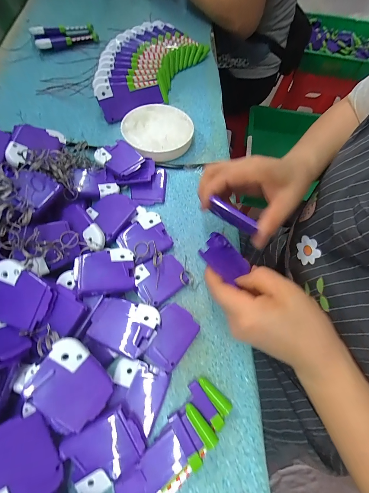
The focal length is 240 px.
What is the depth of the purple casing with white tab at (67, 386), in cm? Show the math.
Edges: (43, 360), (98, 415)
True span ≈ 6.4 cm
Apparent span = sqrt((98 - 43)^2 + (415 - 360)^2) = 78 px
Depth = focal length * true span / apparent span = 240 * 6.4 / 78 = 19.7 cm
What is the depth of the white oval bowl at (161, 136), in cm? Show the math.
Edges: (120, 130), (194, 130)
True span ≈ 11.6 cm
Apparent span = 194 - 120 = 74 px
Depth = focal length * true span / apparent span = 240 * 11.6 / 74 = 37.6 cm
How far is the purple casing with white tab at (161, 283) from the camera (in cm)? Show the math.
Edges: (137, 294), (180, 262)
True span ≈ 6.1 cm
Apparent span = sqrt((180 - 137)^2 + (294 - 262)^2) = 54 px
Depth = focal length * true span / apparent span = 240 * 6.1 / 54 = 27.1 cm
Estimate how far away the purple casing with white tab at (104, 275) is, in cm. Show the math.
Edges: (73, 270), (134, 270)
True span ≈ 6.5 cm
Apparent span = 134 - 73 = 61 px
Depth = focal length * true span / apparent span = 240 * 6.5 / 61 = 25.6 cm
